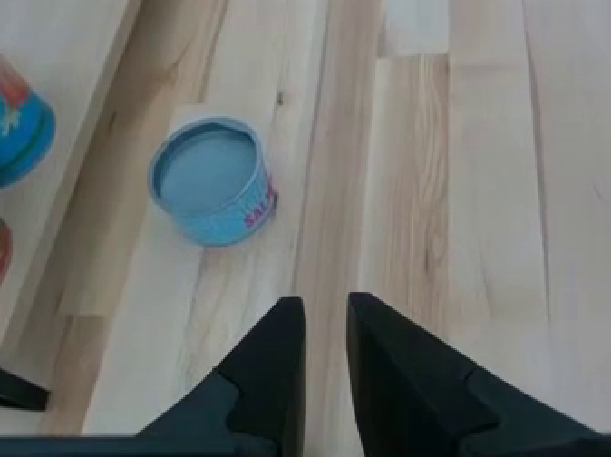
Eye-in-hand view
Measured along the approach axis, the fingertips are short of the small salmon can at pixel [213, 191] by 21.0 cm.
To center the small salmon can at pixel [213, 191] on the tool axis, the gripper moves 4.1 cm to the left and 4.0 cm down.
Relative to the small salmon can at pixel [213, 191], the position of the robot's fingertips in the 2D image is lower.
